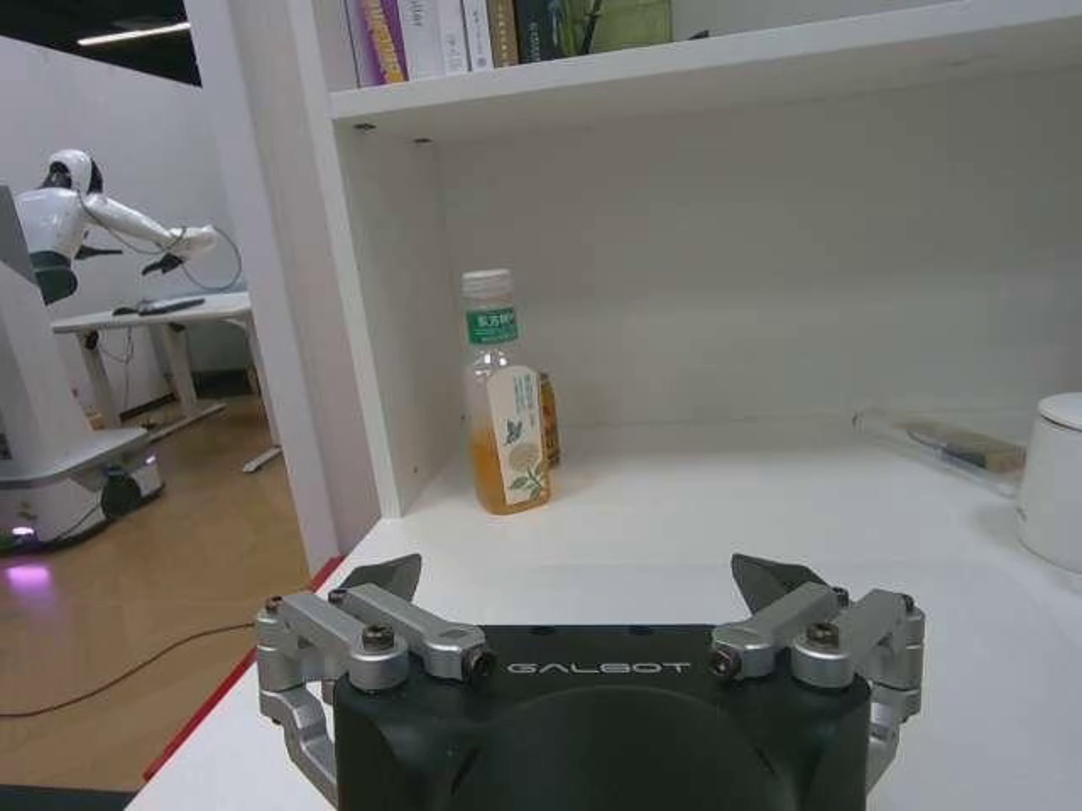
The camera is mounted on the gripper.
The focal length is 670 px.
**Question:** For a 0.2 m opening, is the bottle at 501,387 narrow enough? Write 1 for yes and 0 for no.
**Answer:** 1

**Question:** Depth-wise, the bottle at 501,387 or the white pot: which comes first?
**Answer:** white pot

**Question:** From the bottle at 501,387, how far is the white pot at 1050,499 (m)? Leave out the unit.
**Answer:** 0.383

